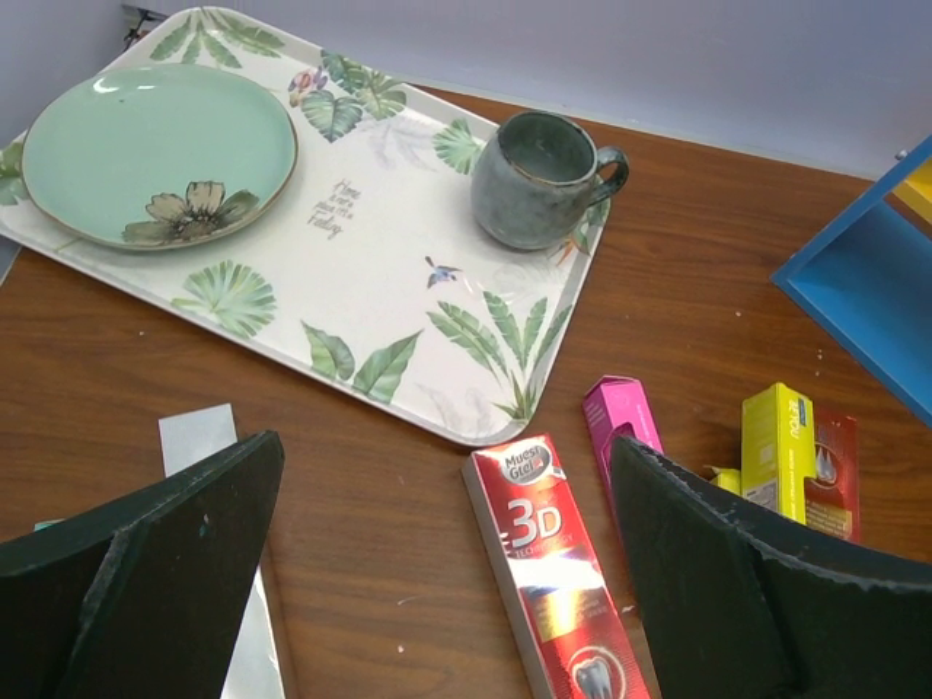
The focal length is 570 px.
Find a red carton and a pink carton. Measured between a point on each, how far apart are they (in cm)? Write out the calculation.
Red carton: at (577, 656), depth ~ 32.1 cm
Pink carton: at (616, 408), depth ~ 40.3 cm
Offset across the image ~ 14.0 cm
Depth offset = 40.3 - 32.1 = 8.2 cm
Straight-line distance = sqrt(offset across the image**2 + depth offset**2) = sqrt(14.0**2 + 8.2**2) = 16.2 cm
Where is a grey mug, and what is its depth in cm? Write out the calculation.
Pixel: (529, 200)
Edge pixels: (508, 245), (577, 125)
Size in pixels = sqrt((577 - 508)**2 + (245 - 125)**2) = 138 px
True size ~ 10.8 cm
Depth = focal length * true size / size in pixels = 570 * 10.8 / 138 = 44.6 cm
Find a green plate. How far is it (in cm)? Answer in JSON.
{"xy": [160, 156], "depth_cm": 45.2}
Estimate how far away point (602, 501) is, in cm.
40.8
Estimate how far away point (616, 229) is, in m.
0.532
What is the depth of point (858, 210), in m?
0.448
